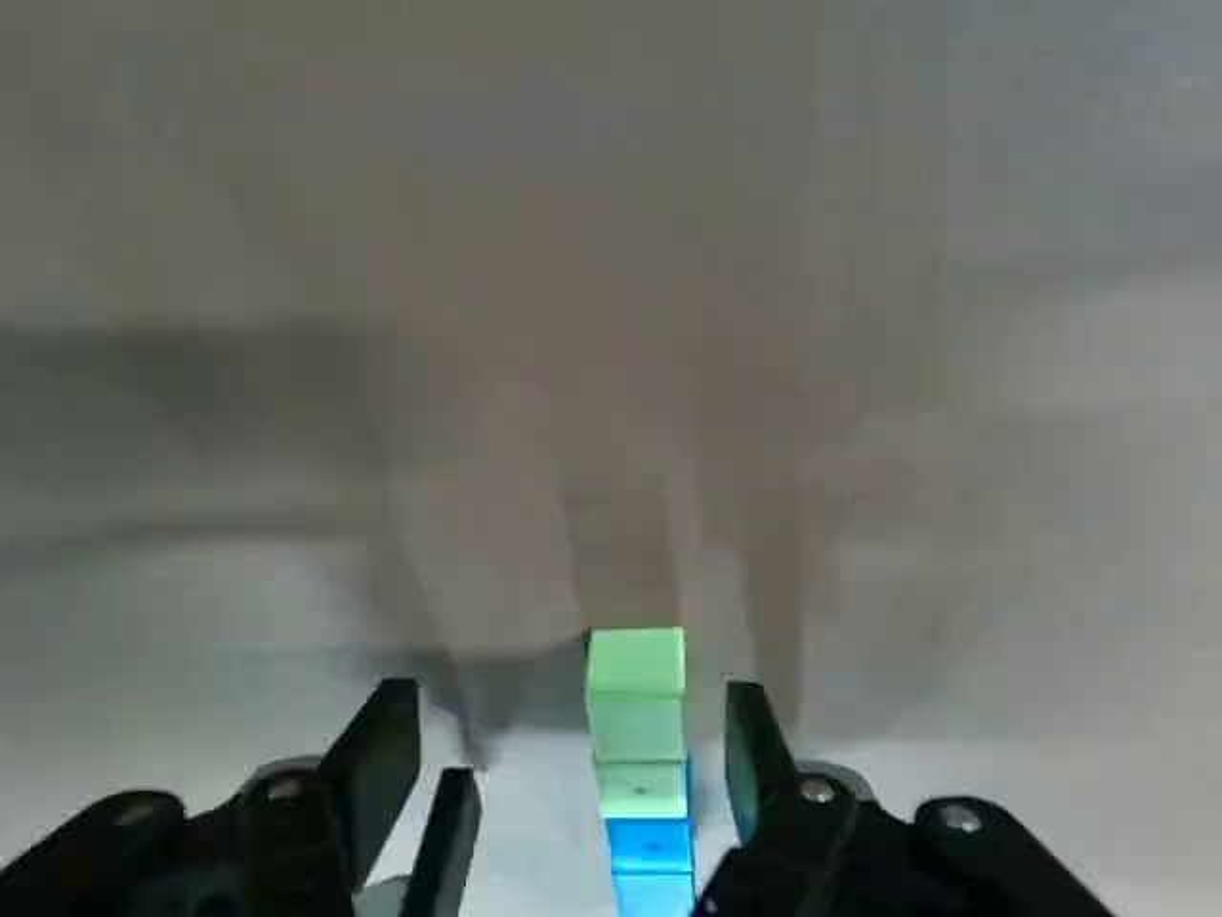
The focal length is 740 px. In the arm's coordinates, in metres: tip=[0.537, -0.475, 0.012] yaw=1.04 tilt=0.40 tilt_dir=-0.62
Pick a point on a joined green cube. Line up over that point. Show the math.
Joined green cube: pixel (634, 698)
Spot straight below the gripper: (579, 671)
Offset right in the picture ~ 0.013 m
Offset up in the picture ~ 0.012 m, after correcting for the viewing angle (in raw pixels, the point is below the landing spot)
Picture right, in the arm's axes = (cos(yaw), sin(yaw)) = (cos(1.04), sin(1.04)) = (0.506, 0.862)
Picture up, in the arm's axes = (-sin(yaw), cos(yaw)) = (-0.862, 0.506)
Move = offset right * picture right + offset up * picture up = 0.013 * (0.506, 0.862) + 0.012 * (-0.862, 0.506) = (-0.004, 0.017) m
Goal = tip + move = (0.537, -0.475) + (-0.004, 0.017) = (0.533, -0.458) m
Distance to move = sqrt((-0.004)**2 + 0.017**2) = 0.017 m
Already lined up (within 0.02 m)? 0.017 < 0.02, so yes
